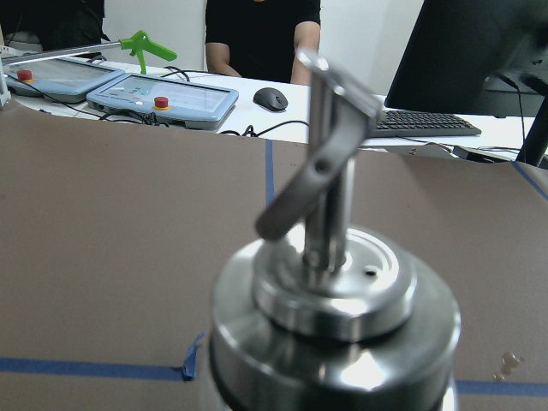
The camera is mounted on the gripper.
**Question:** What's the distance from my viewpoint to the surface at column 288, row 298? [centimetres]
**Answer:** 13.9

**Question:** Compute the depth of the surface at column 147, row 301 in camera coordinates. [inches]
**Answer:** 12.2

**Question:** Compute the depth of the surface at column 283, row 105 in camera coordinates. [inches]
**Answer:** 39.9

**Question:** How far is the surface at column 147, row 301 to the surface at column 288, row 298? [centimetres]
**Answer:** 20.3

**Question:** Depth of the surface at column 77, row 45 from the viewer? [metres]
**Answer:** 1.266

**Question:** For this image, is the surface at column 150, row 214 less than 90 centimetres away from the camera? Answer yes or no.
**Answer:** yes

